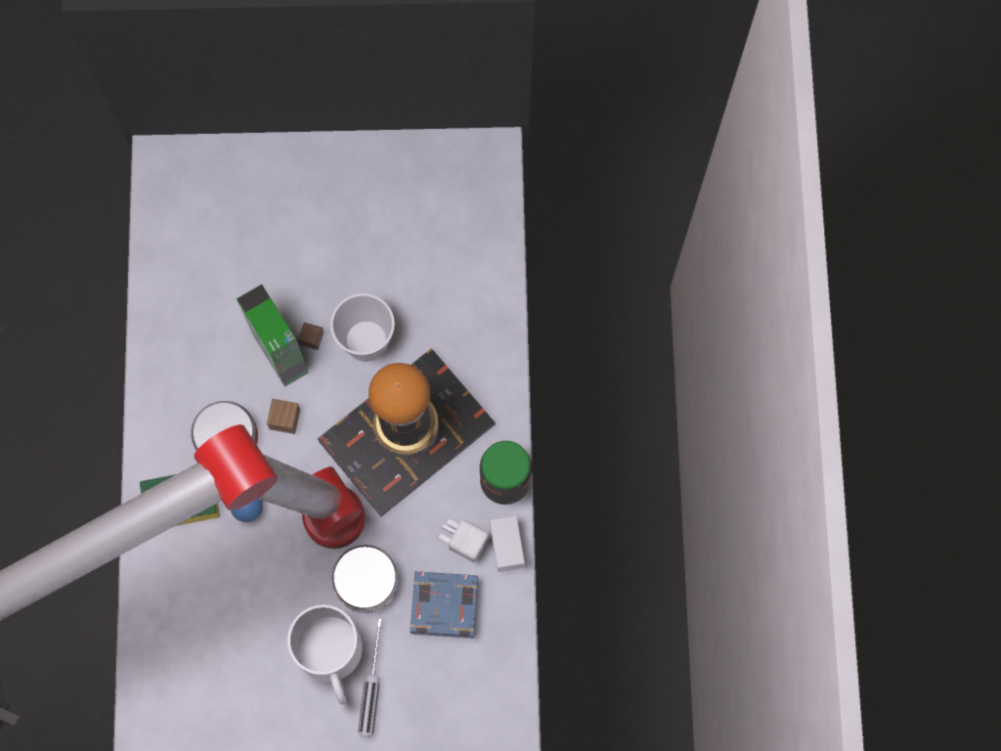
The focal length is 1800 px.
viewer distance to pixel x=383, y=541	2.4 meters.
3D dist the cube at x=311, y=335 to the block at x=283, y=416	0.1 meters.
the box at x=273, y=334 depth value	2.3 meters.
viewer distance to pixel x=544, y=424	3.2 meters.
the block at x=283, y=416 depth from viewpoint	2.4 meters.
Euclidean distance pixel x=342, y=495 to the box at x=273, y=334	0.2 meters.
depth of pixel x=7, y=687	3.1 meters.
